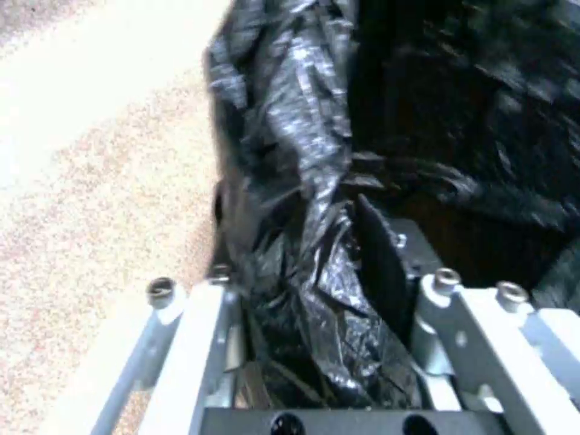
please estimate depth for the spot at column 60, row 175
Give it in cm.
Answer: 29.2cm.
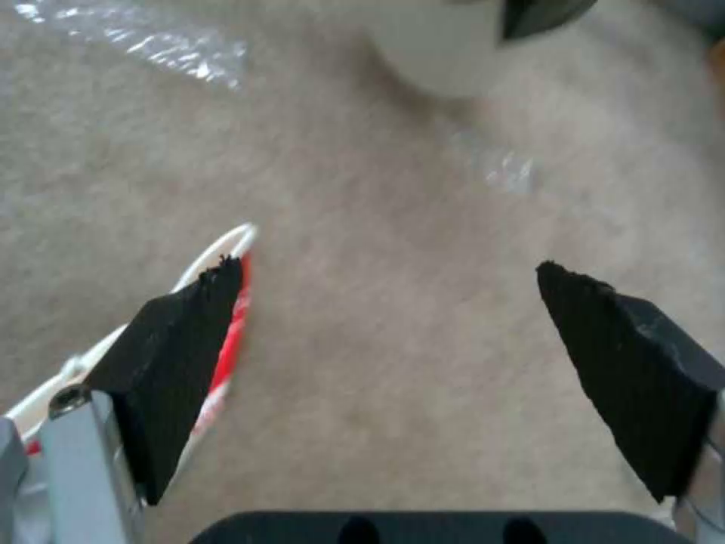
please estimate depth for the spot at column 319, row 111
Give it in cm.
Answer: 40.1cm.
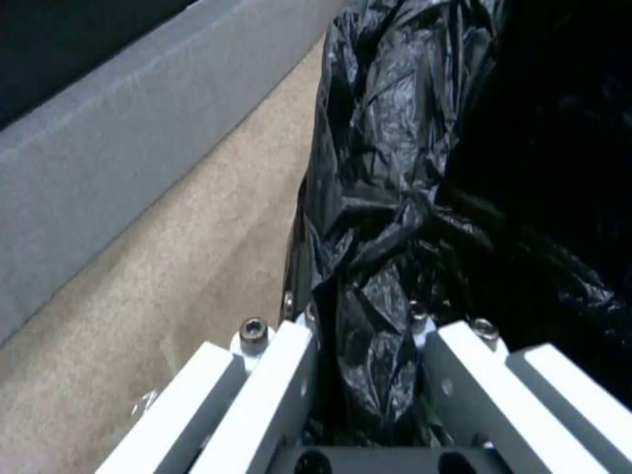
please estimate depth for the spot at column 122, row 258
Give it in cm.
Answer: 46.6cm.
